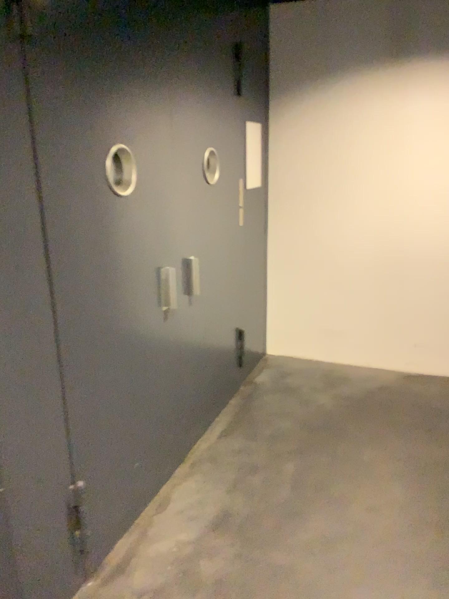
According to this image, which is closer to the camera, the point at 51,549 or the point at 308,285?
the point at 51,549

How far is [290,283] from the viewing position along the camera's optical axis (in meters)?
3.88

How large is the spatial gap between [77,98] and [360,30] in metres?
2.40

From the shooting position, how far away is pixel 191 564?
79.0 inches

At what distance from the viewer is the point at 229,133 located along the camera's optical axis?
2961mm

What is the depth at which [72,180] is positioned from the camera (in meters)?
1.66

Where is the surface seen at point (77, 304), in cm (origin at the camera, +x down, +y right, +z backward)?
(4, -52, -175)

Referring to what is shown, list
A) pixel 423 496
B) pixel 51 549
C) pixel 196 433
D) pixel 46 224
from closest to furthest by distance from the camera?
1. pixel 46 224
2. pixel 51 549
3. pixel 423 496
4. pixel 196 433

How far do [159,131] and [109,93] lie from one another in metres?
0.39

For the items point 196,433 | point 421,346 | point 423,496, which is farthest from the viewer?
point 421,346

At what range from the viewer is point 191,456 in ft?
8.89

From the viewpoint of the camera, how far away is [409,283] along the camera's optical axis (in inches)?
140

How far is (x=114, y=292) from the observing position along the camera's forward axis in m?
1.96

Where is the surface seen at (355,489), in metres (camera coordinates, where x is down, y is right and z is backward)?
(0.96, 0.65, -2.43)

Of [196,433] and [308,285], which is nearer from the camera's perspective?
[196,433]

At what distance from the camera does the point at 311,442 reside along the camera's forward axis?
9.30 ft

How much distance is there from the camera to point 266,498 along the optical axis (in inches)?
93.6

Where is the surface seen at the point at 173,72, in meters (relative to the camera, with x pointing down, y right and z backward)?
(-0.99, -0.23, -2.23)

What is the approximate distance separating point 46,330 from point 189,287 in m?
1.05

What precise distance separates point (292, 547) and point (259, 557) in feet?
0.49

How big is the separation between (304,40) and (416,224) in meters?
1.49

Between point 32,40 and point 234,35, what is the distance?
68.1 inches

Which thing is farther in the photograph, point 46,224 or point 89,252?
point 89,252
